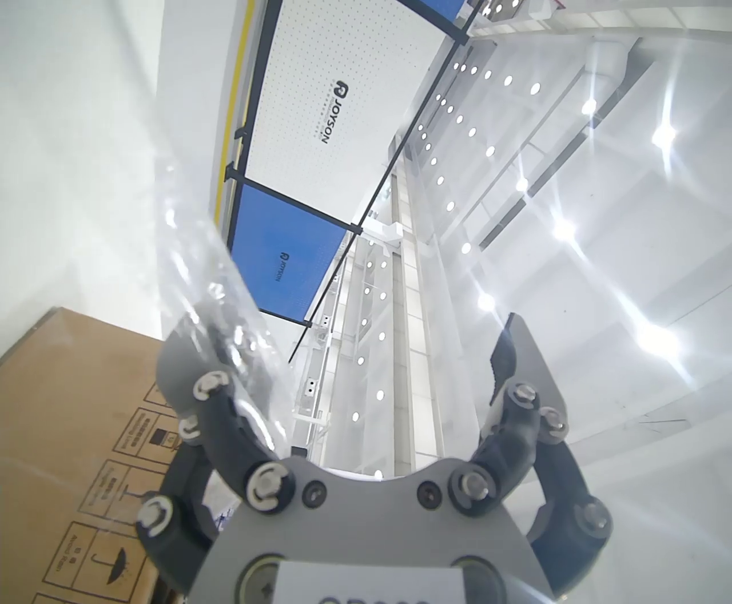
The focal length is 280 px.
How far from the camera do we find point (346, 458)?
258.65 inches

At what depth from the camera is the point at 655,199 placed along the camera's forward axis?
367.1cm

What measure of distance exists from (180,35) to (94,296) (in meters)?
1.43

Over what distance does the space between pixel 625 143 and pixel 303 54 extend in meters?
5.38

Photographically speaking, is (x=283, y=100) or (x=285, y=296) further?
(x=285, y=296)

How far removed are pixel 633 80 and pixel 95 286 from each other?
7271 millimetres

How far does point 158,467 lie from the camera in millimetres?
177

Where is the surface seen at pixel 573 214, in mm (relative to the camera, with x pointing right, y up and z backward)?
(3579, 1556, -4740)

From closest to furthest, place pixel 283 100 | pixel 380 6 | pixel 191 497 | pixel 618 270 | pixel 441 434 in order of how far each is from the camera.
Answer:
pixel 191 497 < pixel 380 6 < pixel 283 100 < pixel 618 270 < pixel 441 434

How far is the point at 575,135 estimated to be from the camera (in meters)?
4.96

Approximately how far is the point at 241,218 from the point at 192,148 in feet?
2.89

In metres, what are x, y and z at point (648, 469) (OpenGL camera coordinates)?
(3.411, -2.083, -3.043)

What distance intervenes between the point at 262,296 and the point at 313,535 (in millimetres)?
3162

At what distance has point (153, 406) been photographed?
19.8 cm

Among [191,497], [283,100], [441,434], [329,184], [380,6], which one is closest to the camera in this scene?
[191,497]

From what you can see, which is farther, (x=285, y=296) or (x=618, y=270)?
(x=618, y=270)

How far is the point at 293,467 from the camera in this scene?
0.06 metres

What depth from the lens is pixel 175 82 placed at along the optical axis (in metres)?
1.13

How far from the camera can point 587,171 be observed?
15.358 feet

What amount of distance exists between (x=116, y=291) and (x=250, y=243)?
245.6 cm

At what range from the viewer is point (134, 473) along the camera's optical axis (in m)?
0.17

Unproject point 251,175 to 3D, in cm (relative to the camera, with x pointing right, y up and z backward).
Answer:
(-96.0, 100.1, -212.8)

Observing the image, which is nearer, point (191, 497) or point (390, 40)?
point (191, 497)
